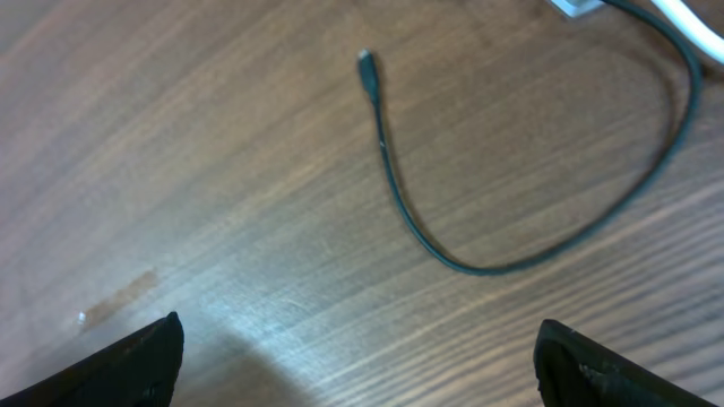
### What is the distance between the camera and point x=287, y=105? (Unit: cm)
From the viewpoint of this photo, point x=287, y=105 is 27.0 centimetres away.

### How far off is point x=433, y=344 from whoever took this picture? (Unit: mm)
The estimated depth of point x=433, y=344 from the camera is 198 millimetres.

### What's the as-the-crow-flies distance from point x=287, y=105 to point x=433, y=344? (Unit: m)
Point x=287, y=105 and point x=433, y=344 are 0.189 metres apart.

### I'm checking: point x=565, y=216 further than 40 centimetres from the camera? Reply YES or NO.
NO

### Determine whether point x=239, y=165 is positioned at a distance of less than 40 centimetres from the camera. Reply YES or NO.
YES

